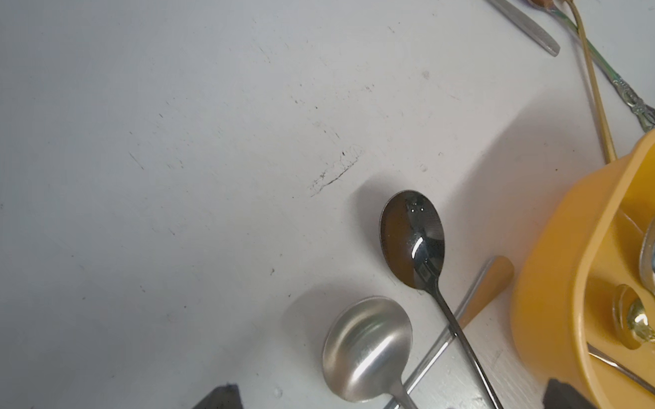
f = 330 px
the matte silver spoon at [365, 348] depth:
16.5 cm
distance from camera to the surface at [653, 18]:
27.2 cm
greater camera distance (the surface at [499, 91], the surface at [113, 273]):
the surface at [499, 91]
